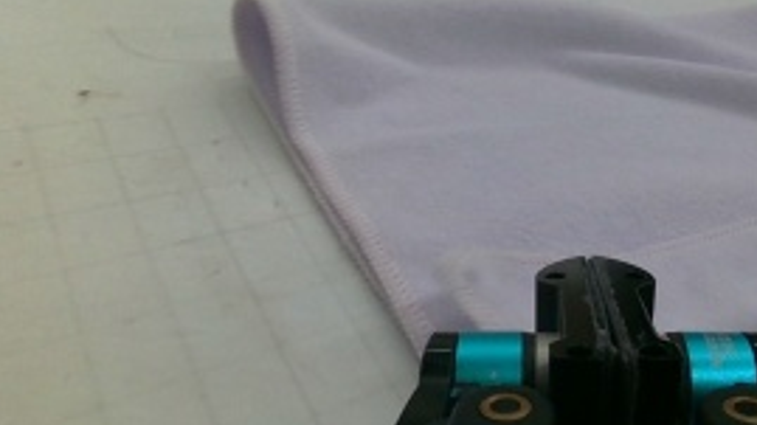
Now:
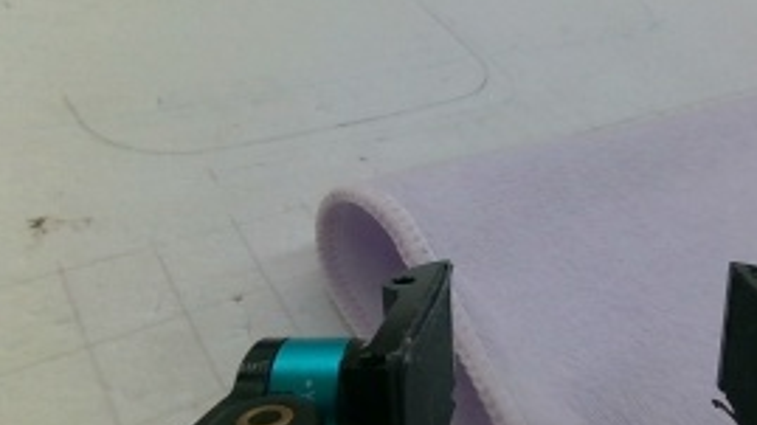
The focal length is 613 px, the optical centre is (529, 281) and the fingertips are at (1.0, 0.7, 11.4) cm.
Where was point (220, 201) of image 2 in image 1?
[210, 89]
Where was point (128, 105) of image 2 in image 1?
[151, 33]
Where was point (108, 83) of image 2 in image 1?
[138, 19]
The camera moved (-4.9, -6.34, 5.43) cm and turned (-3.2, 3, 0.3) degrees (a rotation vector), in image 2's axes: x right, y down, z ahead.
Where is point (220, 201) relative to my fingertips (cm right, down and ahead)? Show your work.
Same point in image 1: (210, 89)
Lens distortion: small
Without the rotation = (210, 89) rotated by (3.2, -3, -0.3) degrees = (160, 46)
Disparity in y = 46 − 201 = -155 px
Pixels from centre = 46 − 281 = -235 px
Depth = (focal length × move down − pixels from centre × move ahead) / disparity = (613 × (-6.34) − (-235) × 5.43) / (-155) = (-3886.42 − (-1276.05)) / (-155) = -2610.37 / (-155) = 16.8 cm
Right of the camera = (x − centre x) × depth / focal length = (220 − 529) × 16.8 / 613 = -8.5 cm
Down from the camera = (y − centre y) × depth / focal length = (201 − 281) × 16.8 / 613 = -2.2 cm
Offset = (right, down, depth) − fingertips = (-8.5, -2.2, 16.8) − (1.0, 0.7, 11.4) = (-9.5, -2.9, 5.4) cm
Would closing now pinch that exact spot? no
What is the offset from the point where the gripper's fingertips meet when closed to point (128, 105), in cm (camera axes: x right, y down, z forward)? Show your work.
Same point in image 1: (151, 33)
Lens distortion: small
Without the rotation = (151, 33) rotated by (3.2, -3, -0.3) degrees = (93, -15)
Disparity in y = -15 − 105 = -120 px
Pixels from centre = -15 − 281 = -296 px
Depth = (focal length × move down − pixels from centre × move ahead) / disparity = (613 × (-6.34) − (-296) × 5.43) / (-120) = (-3886.42 − (-1607.28)) / (-120) = -2279.14 / (-120) = 19.0 cm
Right of the camera ≈ -12.6 cm
Down from the camera ≈ -5.5 cm
Offset = (right, down, depth) − fingertips = (-12.6, -5.5, 19.0) − (1.0, 0.7, 11.4) = (-13.6, -6.2, 7.6) cm
Would closing now pinch that exact spot? no
